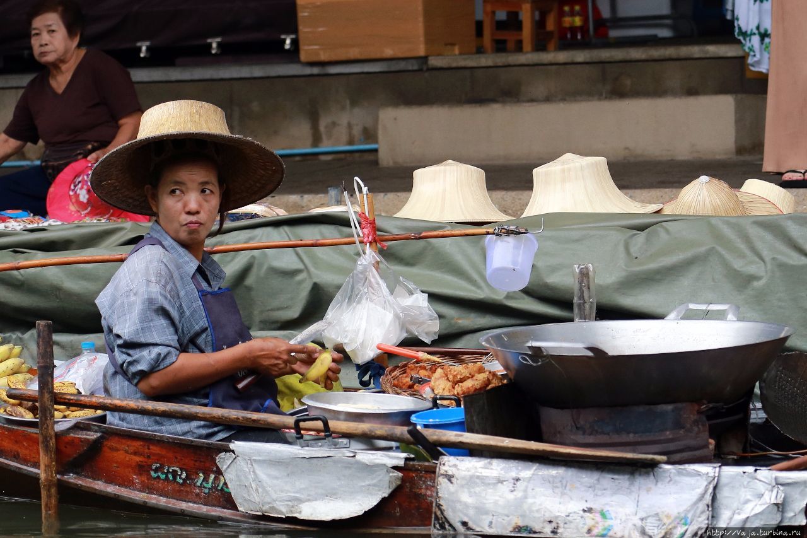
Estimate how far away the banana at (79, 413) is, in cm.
708.6
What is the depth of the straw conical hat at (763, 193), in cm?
944.5
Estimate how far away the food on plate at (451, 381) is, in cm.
628.5
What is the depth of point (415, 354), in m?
6.799
